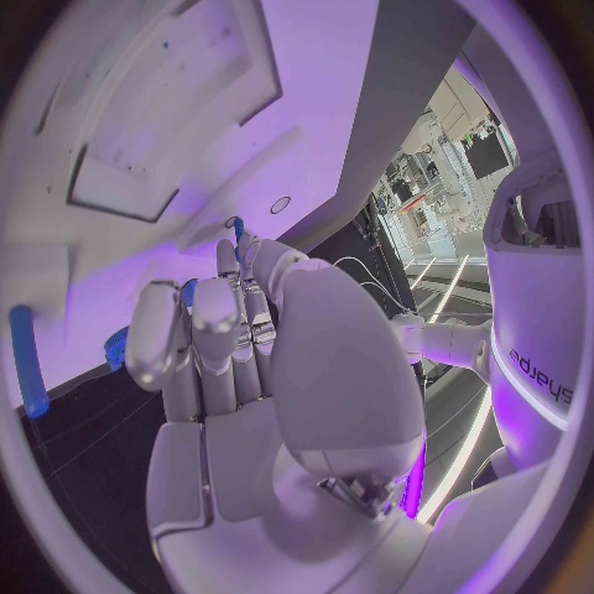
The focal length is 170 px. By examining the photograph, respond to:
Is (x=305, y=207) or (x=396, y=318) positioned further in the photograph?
(x=396, y=318)

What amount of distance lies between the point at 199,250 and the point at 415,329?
20.16 inches

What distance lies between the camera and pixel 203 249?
13.3cm

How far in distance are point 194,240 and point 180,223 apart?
2.4cm

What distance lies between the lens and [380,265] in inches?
25.14

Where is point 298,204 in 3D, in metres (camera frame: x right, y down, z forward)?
(0.010, -0.088, 0.189)

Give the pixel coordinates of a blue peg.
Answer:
[29, 359]

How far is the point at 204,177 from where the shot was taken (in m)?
0.075

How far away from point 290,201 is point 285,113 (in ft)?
0.306

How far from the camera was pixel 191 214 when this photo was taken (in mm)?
91

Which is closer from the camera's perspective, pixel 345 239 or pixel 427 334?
pixel 427 334

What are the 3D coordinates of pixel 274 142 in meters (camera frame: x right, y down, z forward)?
(-0.010, -0.073, 0.083)

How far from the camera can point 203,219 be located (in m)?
0.102

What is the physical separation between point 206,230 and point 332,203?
0.232 metres

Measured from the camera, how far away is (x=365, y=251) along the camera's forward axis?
0.652 meters

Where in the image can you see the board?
(147, 113)

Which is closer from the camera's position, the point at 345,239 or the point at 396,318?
the point at 396,318

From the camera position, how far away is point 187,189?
0.074 m

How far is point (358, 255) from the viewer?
0.653 meters
